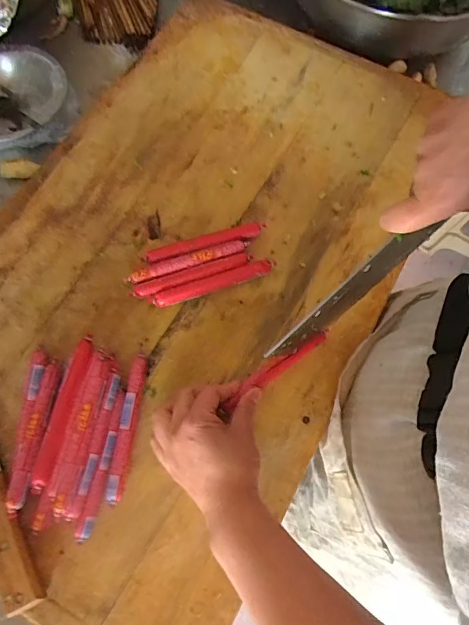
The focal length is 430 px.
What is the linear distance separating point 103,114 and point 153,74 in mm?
101

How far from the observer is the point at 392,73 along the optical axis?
598mm

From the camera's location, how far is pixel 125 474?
1.324ft

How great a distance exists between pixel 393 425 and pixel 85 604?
11.99 inches

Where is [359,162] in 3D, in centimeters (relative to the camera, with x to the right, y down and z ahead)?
(16.2, -19.5, 55.7)

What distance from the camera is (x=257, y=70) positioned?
0.611 m

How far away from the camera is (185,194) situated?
53.2cm

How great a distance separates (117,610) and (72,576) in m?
0.050

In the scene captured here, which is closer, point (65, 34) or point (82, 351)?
point (82, 351)

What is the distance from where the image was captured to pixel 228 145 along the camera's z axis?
0.559m

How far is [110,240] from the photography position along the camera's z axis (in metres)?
0.507

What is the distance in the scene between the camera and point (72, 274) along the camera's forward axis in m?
0.490

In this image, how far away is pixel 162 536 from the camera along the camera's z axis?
0.393 m

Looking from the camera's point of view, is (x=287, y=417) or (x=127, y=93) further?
(x=127, y=93)

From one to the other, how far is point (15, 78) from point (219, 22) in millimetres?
312

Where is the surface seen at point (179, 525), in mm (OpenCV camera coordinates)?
(-51, 194, 392)

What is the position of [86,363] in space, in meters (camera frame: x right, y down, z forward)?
(-0.148, 0.051, 0.429)

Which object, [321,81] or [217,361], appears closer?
[217,361]

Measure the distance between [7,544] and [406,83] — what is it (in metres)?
0.715

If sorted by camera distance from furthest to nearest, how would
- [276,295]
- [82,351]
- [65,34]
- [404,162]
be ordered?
1. [65,34]
2. [404,162]
3. [276,295]
4. [82,351]

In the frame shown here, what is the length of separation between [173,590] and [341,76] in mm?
650

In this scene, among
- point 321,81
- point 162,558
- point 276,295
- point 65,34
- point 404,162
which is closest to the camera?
point 162,558

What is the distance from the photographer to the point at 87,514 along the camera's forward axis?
1.275ft
